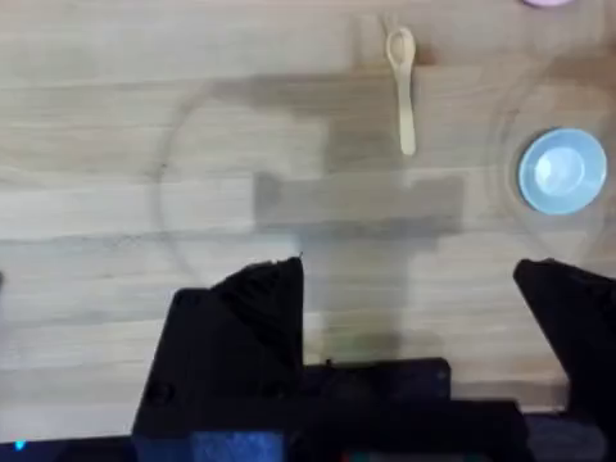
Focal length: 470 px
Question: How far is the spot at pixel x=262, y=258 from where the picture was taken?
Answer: roughly 17.9 in

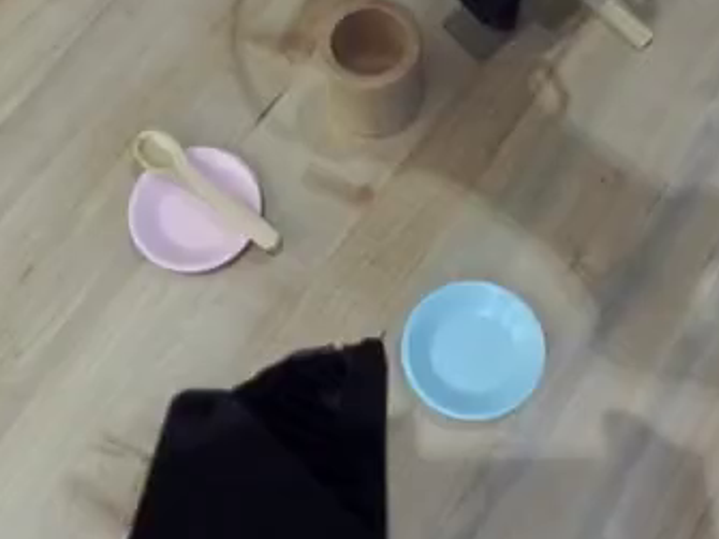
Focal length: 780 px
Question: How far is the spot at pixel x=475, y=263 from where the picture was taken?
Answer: roughly 17.9 in

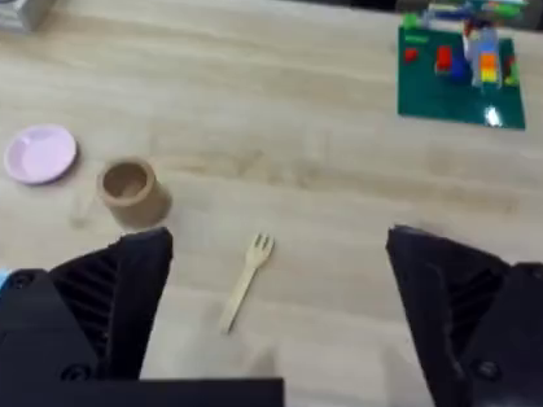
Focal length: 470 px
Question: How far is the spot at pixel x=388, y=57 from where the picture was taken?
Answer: roughly 25.3 in

